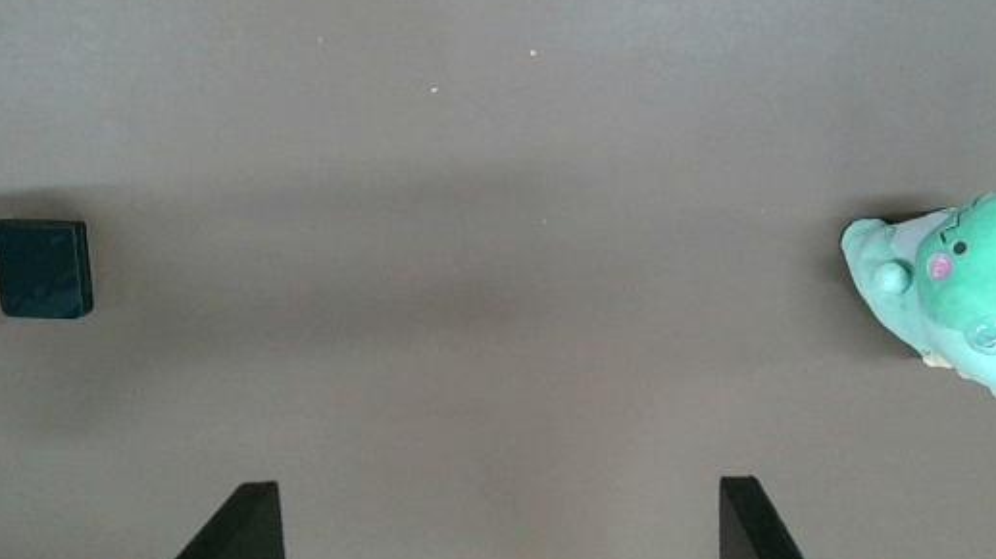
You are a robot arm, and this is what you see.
- the green toy at 979,291 distance from lens: 44.1 centimetres
- the green toy at 979,291 L-R distance from jaws: Right: 26.9 centimetres
